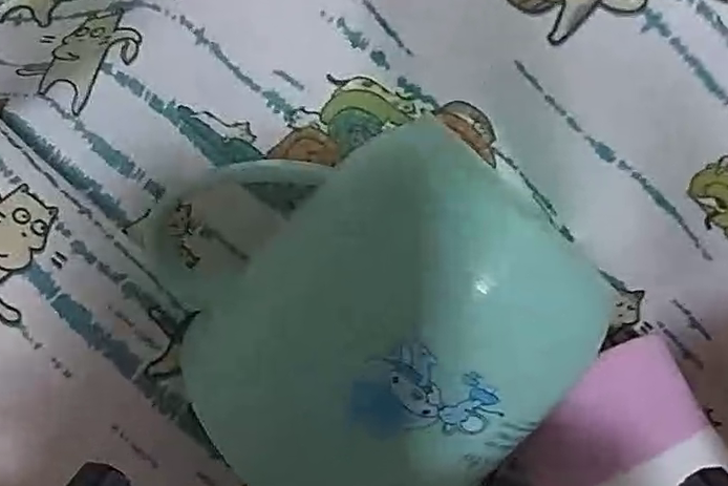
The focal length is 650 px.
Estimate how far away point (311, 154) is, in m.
0.198
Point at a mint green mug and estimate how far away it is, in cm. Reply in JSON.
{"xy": [418, 314], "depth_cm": 13.6}
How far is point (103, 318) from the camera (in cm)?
16.4
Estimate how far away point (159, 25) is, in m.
0.186
